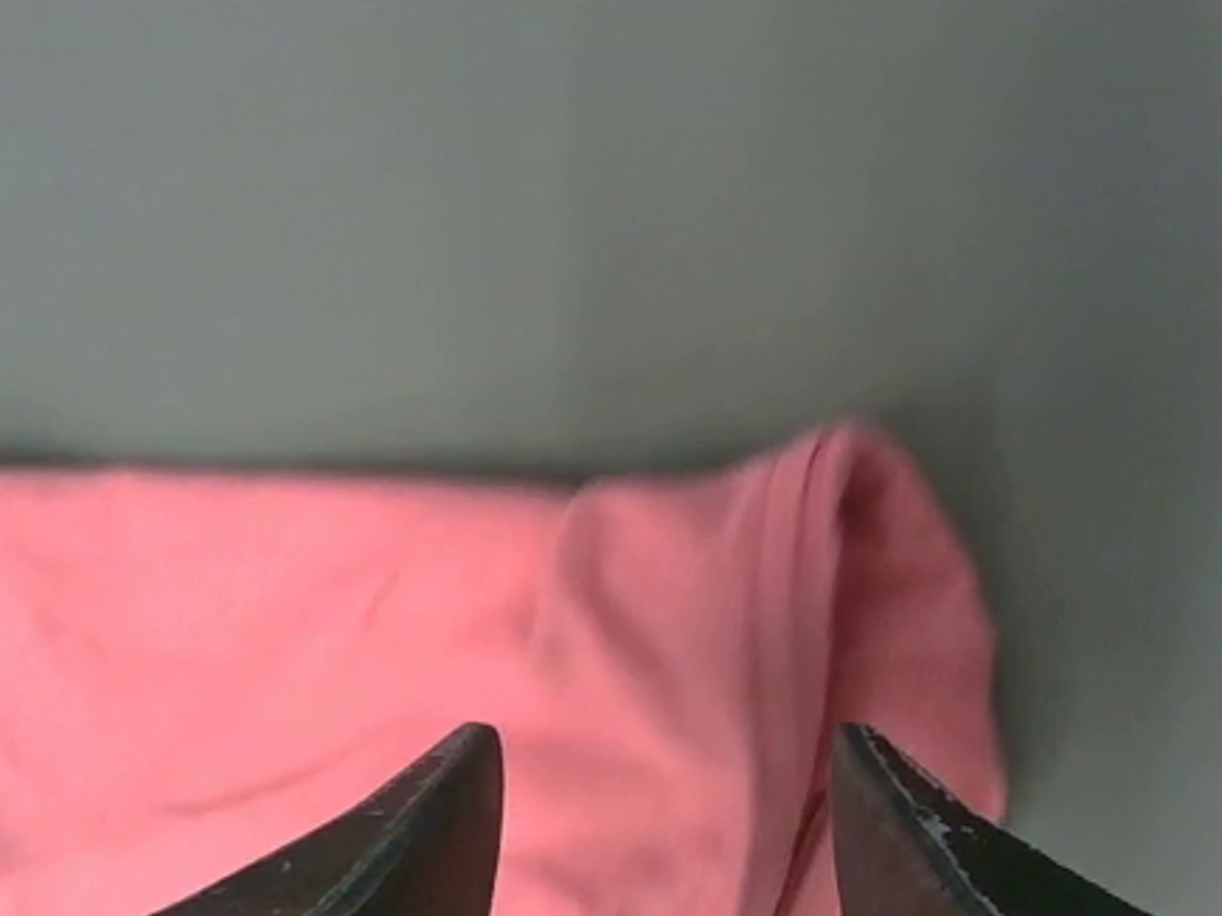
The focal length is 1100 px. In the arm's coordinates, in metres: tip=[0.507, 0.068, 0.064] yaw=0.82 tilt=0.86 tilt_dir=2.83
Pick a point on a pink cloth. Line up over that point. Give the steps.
Pink cloth: pixel (82, 692)
Going straight down, the gripper lands at: (739, 707)
Gap right in the image ~ -0.173 m
Gap up in the image ~ -0.017 m
Image right, in the arm's axes = (cos(yaw), sin(yaw)) = (cos(0.82), sin(0.82)) = (0.682, 0.731)
Image up, in the arm's axes = (-sin(yaw), cos(yaw)) = (-0.731, 0.682)
Move = gap right * image right + gap up * image up = -0.173 * (0.682, 0.731) + (-0.017) * (-0.731, 0.682) = (-0.106, -0.138) m
New position = tip + move = (0.507, 0.068) + (-0.106, -0.138) = (0.401, -0.070) m
Length of the move = sqrt((-0.106)**2 + (-0.138)**2) = 0.174 m
Lined up already (within 0.02 m)? 0.174 >= 0.02, so no
